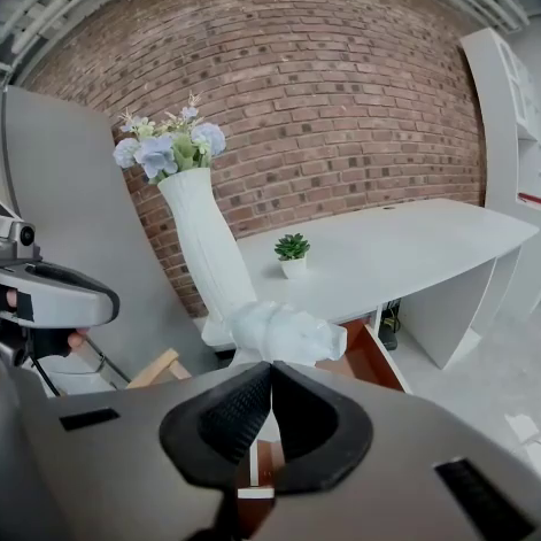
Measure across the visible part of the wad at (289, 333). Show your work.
Physical size ~ 8.9 cm
Edges: (229, 331), (345, 335)
Size in the image = sqrt((345 - 229)**2 + (335 - 331)**2) = 116 px
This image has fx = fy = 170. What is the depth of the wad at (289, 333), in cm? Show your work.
Depth = focal length * physical size / size in the image = 170 * 8.9 / 116 = 13.0 cm
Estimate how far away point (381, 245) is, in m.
0.41
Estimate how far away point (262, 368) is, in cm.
9.7
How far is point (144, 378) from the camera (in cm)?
27.7
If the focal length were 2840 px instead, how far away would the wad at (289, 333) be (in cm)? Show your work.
Depth = focal length * physical size / size in the image = 2840 * 8.9 / 116 = 217.9 cm
